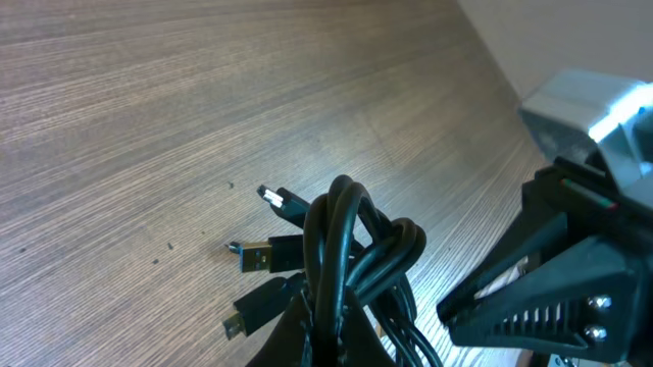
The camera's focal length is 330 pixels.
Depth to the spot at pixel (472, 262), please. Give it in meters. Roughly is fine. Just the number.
0.49

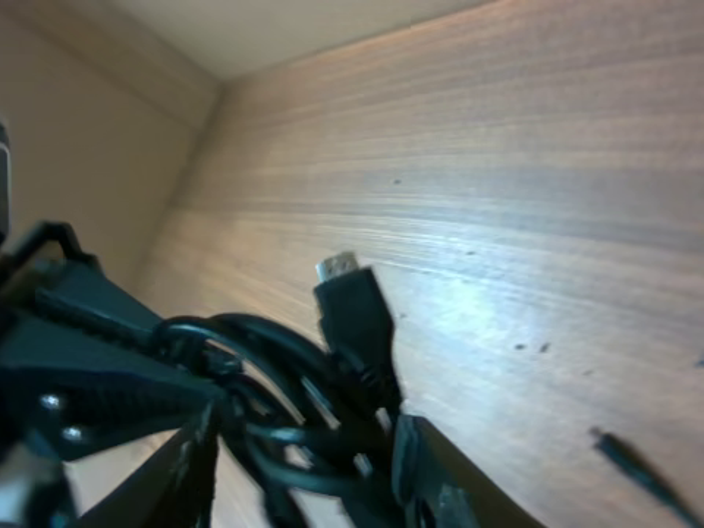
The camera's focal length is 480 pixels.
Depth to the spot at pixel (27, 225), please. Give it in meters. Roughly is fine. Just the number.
0.79

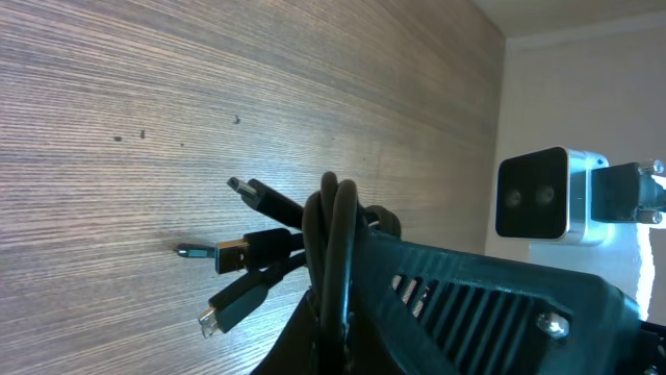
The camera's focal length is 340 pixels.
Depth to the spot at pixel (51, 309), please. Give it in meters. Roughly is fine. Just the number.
0.22

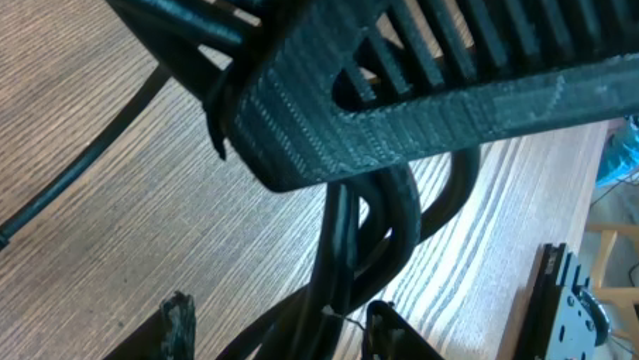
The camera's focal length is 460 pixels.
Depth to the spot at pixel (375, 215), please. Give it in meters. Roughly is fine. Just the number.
0.08

